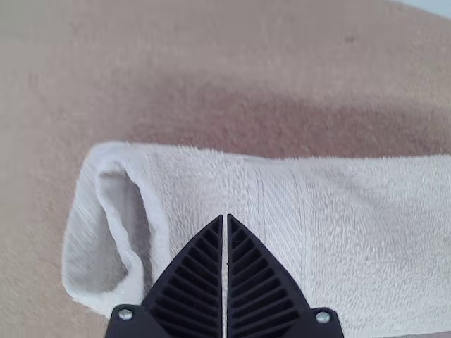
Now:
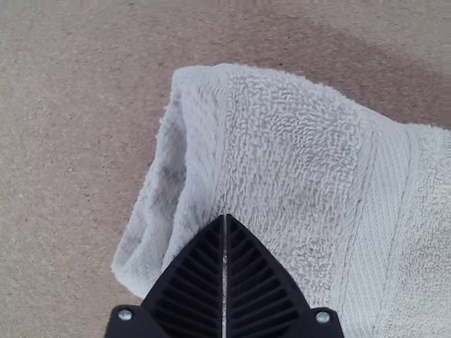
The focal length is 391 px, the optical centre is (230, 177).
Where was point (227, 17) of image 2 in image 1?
[117, 103]
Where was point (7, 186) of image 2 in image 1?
out of view
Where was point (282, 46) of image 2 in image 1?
[159, 119]
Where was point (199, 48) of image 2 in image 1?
[99, 133]
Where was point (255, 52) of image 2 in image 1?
[139, 128]
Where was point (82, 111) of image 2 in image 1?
[31, 191]
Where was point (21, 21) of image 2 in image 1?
out of view
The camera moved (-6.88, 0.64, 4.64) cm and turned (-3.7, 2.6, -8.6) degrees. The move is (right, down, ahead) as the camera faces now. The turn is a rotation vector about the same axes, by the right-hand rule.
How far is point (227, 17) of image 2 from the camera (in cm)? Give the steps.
In image 1: (117, 103)
Lens distortion: too large to triangulate
Estimated depth: about 17.0 cm
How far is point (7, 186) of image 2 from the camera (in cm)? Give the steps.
In image 1: out of view, so can't triangulate
Estimated depth: about 17.0 cm
